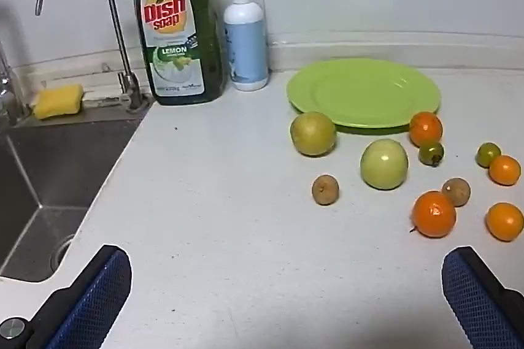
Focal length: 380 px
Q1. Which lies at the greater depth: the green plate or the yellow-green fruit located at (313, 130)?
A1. The green plate.

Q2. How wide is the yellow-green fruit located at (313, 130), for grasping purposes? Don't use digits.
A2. Five centimetres.

